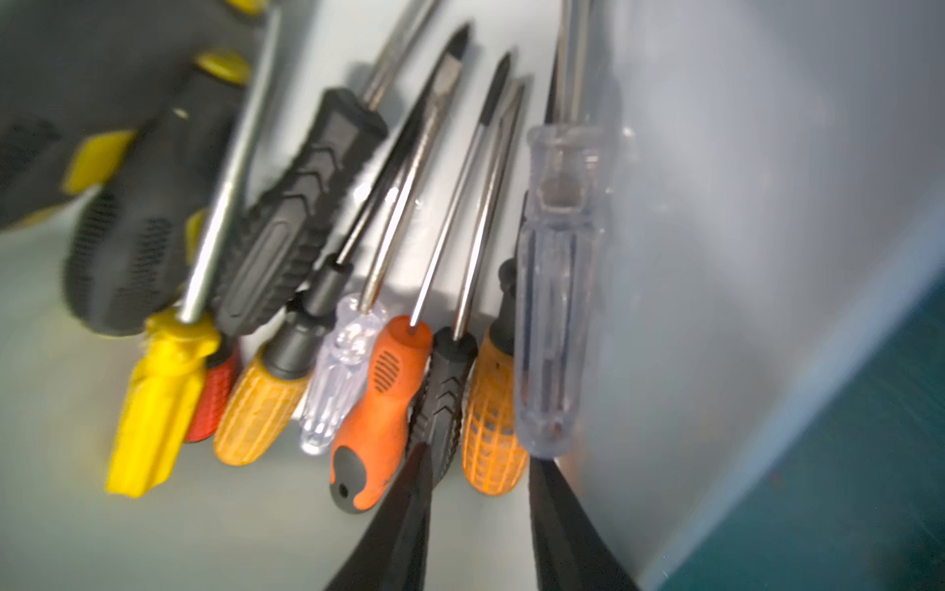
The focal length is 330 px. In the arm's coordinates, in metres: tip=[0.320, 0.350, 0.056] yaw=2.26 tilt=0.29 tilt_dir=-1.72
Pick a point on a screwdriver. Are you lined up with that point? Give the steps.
Screwdriver: pixel (273, 251)
Going straight down, the gripper lands at: (497, 431)
Error right in the picture ≈ -0.065 m
Error up in the picture ≈ 0.058 m
Picture right, in the arm's axes = (cos(yaw), sin(yaw)) = (cos(2.26), sin(2.26)) = (-0.636, 0.772)
Picture up, in the arm's axes = (-sin(yaw), cos(yaw)) = (-0.772, -0.636)
Move = error right × picture right + error up × picture up = -0.065 × (-0.636, 0.772) + 0.058 × (-0.772, -0.636) = (-0.003, -0.087) m
Target = tip + move = (0.320, 0.350) + (-0.003, -0.087) = (0.317, 0.263) m
Distance to move = √((-0.003)² + (-0.087)²) = 0.087 m
Lined up (within 0.02 m)? 0.087 ≥ 0.02, so no
